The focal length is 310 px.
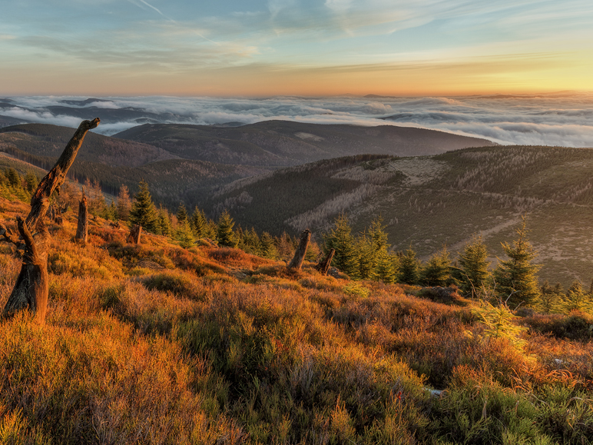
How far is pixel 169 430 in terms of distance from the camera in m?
2.38

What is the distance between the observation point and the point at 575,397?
3.39 m

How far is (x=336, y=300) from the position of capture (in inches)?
318

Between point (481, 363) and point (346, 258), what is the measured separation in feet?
82.4

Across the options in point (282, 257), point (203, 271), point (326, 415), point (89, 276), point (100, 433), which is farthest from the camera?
point (282, 257)

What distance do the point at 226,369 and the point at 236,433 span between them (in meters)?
1.41

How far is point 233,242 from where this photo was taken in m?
46.0

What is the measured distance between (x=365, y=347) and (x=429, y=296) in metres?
11.4

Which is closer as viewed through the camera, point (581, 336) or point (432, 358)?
point (432, 358)

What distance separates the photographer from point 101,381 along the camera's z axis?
8.88 ft

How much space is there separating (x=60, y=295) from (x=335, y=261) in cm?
2623

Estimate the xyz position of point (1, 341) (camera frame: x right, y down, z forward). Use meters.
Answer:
(-2.98, 1.20, 2.90)

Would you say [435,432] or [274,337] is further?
[274,337]

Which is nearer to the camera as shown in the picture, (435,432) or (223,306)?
(435,432)

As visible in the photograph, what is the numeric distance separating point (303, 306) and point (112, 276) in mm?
5935

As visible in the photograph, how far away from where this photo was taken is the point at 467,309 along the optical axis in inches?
339

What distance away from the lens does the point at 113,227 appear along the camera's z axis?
21.0 meters

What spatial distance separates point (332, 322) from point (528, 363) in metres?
2.96

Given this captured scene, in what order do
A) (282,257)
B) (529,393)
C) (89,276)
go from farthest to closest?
(282,257), (89,276), (529,393)

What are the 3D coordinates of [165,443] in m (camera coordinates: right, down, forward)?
(-0.99, 1.64, 2.29)

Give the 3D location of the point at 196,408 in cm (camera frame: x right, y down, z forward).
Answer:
(-90, 165, 274)

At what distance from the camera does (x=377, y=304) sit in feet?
25.3

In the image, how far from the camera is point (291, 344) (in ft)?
14.0
